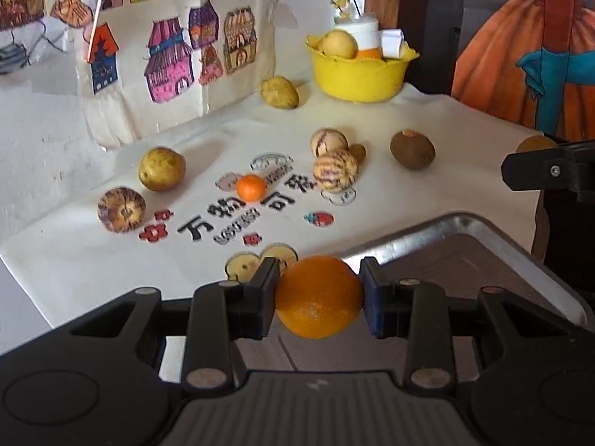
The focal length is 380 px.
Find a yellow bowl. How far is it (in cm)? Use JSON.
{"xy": [365, 81], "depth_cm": 66.1}
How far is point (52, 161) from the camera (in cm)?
37.3
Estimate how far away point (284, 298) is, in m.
0.132
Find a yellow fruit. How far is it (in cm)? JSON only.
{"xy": [161, 169], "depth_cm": 41.5}
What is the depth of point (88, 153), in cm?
41.8
